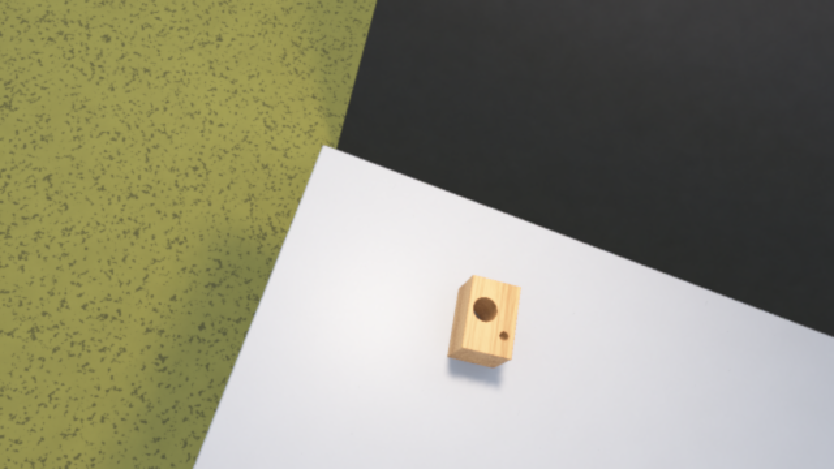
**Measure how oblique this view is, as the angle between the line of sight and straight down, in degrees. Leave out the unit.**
25

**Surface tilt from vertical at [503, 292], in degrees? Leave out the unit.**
90

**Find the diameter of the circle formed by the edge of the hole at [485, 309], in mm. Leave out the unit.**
35

